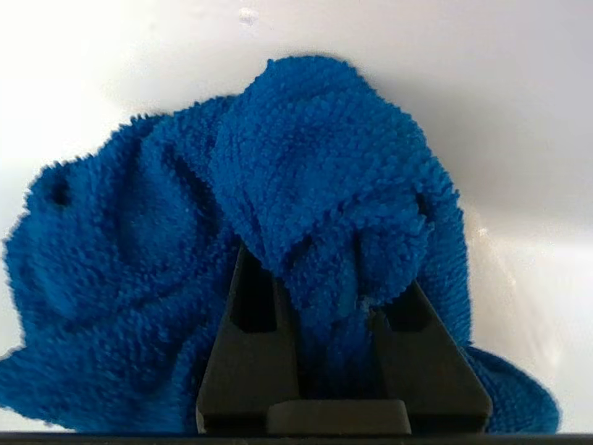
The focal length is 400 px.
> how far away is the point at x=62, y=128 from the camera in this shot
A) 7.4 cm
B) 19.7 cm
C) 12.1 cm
C)
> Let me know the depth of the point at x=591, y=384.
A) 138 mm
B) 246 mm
A)
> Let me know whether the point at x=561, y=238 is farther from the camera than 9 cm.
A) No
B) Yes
B)
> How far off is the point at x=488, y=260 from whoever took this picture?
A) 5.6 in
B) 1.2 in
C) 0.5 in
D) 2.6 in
A)
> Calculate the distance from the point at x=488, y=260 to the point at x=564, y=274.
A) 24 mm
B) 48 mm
A)
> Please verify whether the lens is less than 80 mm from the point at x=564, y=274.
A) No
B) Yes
A)
